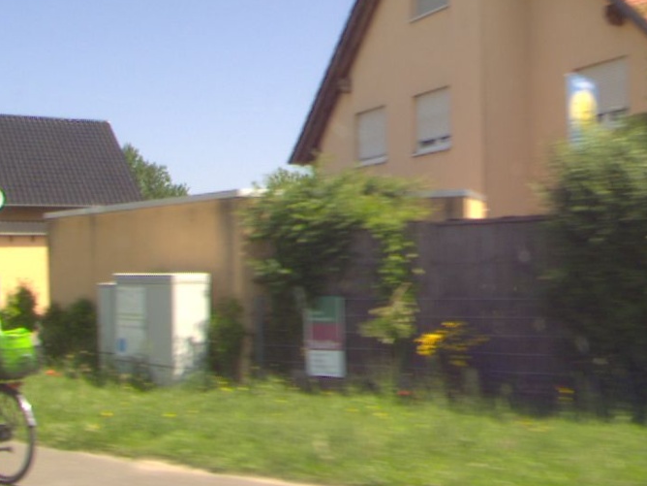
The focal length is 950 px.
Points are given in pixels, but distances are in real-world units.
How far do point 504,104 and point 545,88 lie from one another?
87cm

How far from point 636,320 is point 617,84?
8.26 metres

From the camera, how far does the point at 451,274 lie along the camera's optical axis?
11232 millimetres

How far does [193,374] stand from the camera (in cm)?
1250

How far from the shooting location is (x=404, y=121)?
815 inches

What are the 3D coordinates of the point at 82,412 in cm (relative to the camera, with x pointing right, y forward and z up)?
(-236, 976, -162)

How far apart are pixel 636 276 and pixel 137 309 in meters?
7.21

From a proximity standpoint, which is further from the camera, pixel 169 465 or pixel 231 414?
pixel 231 414

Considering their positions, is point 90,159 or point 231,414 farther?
point 90,159

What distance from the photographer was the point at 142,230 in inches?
601

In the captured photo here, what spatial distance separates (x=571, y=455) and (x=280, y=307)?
225 inches

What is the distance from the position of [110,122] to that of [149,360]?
33.8 meters

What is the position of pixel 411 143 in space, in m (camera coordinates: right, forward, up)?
(1.92, 20.50, 2.06)

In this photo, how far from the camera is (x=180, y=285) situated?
12910mm

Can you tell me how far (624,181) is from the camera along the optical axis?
937 centimetres

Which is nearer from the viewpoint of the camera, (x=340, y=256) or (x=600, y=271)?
(x=600, y=271)

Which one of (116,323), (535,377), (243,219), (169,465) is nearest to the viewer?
(169,465)

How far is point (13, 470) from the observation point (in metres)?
7.53

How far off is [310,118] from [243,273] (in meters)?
11.2

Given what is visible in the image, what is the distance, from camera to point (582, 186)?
9652 mm

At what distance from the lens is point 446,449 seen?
7.41 metres

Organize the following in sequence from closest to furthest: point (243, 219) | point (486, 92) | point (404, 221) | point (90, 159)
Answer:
point (404, 221)
point (243, 219)
point (486, 92)
point (90, 159)

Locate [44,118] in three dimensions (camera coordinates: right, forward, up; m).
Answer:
(-12.19, 44.32, 5.26)
